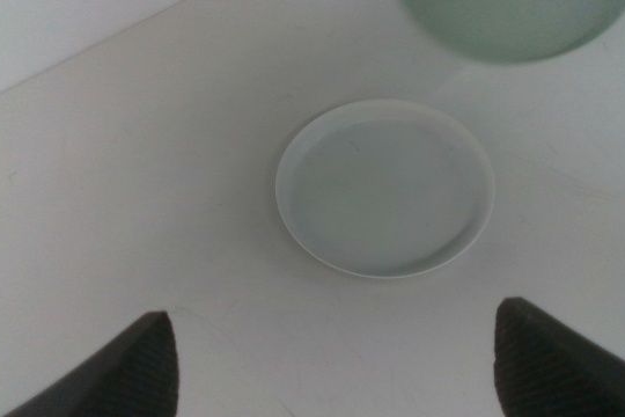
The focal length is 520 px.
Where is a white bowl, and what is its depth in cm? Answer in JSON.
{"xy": [384, 189], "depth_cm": 46.4}
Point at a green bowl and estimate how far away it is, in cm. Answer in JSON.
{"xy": [509, 28], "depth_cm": 38.4}
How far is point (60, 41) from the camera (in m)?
0.580
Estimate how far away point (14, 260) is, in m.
0.448
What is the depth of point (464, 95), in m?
0.542
